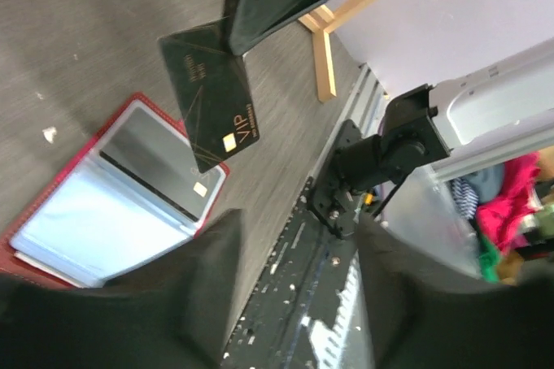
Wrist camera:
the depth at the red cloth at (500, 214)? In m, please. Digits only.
0.827
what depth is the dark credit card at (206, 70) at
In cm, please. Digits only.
20.6
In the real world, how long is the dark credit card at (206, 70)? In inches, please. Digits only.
3.2
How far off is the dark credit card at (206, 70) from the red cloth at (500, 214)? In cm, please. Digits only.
82.7
